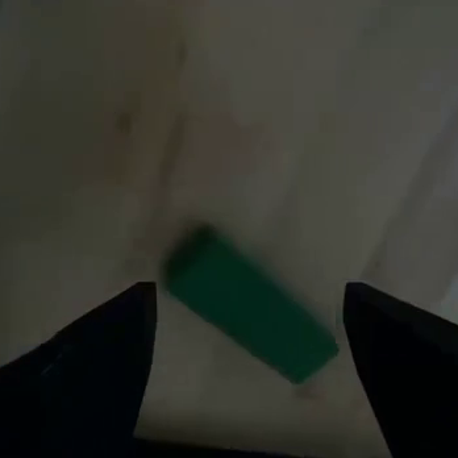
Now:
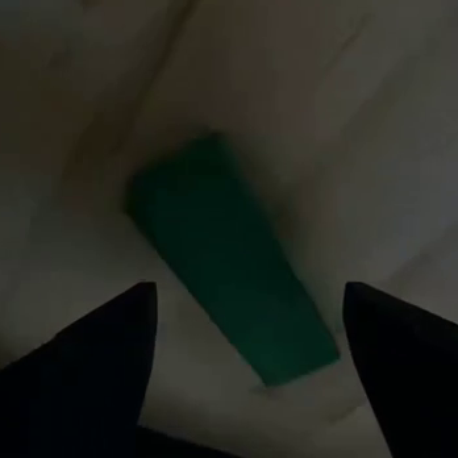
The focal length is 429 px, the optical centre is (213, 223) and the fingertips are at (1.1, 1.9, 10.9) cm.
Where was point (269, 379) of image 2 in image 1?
[296, 379]
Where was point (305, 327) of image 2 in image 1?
[311, 331]
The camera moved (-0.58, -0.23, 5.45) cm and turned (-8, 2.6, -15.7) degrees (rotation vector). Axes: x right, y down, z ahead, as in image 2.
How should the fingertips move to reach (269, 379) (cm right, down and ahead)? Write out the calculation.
Same point in image 1: (296, 379)
Lens distortion: small
Without the rotation = (296, 379) rotated by (8, -2.6, 15.7) degrees = (238, 327)
Disparity in y = 327 - 379 = -52 px
Pixels from centre = 327 - 223 = 104 px
Depth = (focal length * move down - pixels from centre * move ahead) / disparity = (429 * (-0.23) - 104 * 5.45) / (-52) = (-98.67 - 566.8) / (-52) = -665.47 / (-52) = 12.8 cm
Right of the camera = (x - centre x) * depth / focal length = (269 - 213) * 12.8 / 429 = 1.7 cm
Down from the camera = (y - centre y) * depth / focal length = (379 - 223) * 12.8 / 429 = 4.7 cm
From the fingertips = (right, down, depth) - fingertips = (1.7, 4.7, 12.8) - (1.1, 1.9, 10.9) = (0.6, 2.8, 1.9) cm
Would closing now pinch that exact spot? no
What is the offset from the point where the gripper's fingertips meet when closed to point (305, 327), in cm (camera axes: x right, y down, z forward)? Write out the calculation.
Same point in image 1: (311, 331)
Lens distortion: small
Without the rotation = (311, 331) rotated by (8, -2.6, 15.7) degrees = (265, 288)
Disparity in x = 265 - 305 = -40 px
Pixels from centre = 265 - 213 = 52 px
Depth = (focal length * move right - pixels from centre * move ahead) / disparity = (429 * (-0.58) - 52 * 5.45) / (-40) = (-248.82 - 283.4) / (-40) = -532.22 / (-40) = 13.3 cm
Right of the camera = (x - centre x) * depth / focal length = (305 - 213) * 13.3 / 429 = 2.9 cm
Down from the camera = (y - centre y) * depth / focal length = (327 - 223) * 13.3 / 429 = 3.2 cm
From the fingertips = (right, down, depth) - fingertips = (2.9, 3.2, 13.3) - (1.1, 1.9, 10.9) = (1.8, 1.3, 2.4) cm
Would closing now pinch that exact spot? no
